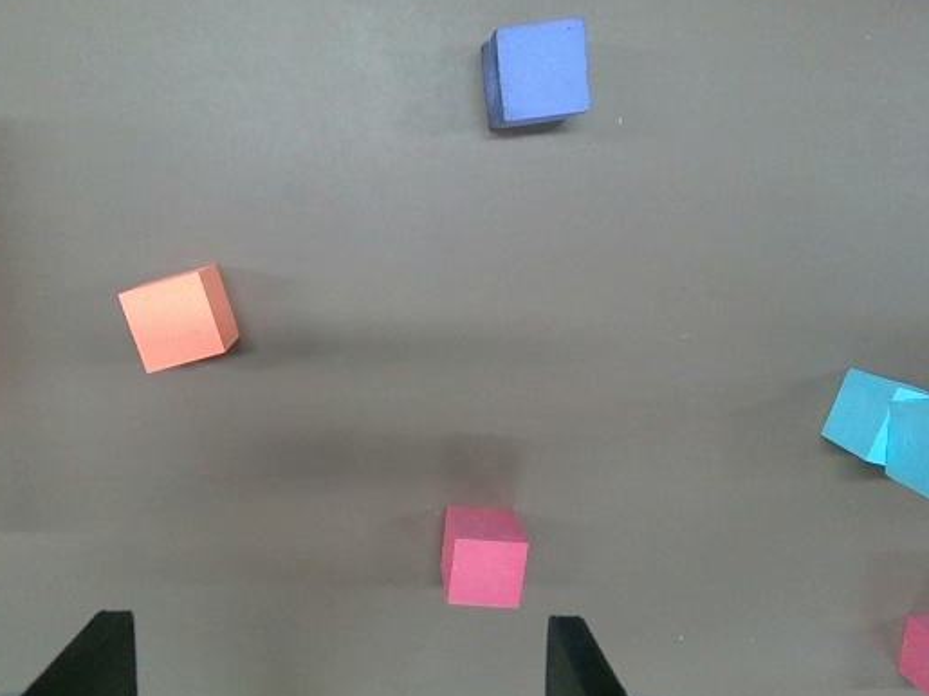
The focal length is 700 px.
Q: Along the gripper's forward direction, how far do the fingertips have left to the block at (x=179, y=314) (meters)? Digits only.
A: 0.333
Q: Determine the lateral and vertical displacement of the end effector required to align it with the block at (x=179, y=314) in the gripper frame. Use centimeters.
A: left: 13.7, then up: 7.0
